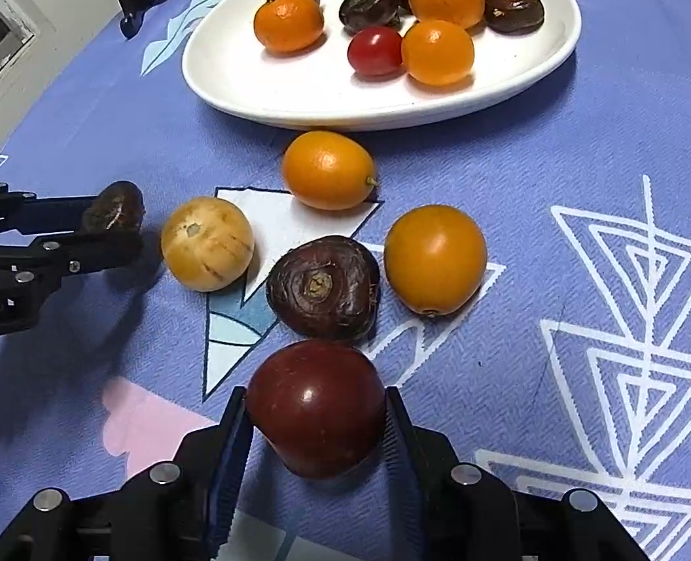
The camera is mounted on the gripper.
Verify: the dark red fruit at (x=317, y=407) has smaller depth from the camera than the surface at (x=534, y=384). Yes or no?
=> Yes
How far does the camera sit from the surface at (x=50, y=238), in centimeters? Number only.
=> 13
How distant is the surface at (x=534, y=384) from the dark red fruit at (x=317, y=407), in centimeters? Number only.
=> 8
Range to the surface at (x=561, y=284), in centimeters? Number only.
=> 14
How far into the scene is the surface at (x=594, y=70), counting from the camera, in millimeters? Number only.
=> 180
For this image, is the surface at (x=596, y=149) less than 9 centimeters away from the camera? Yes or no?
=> No
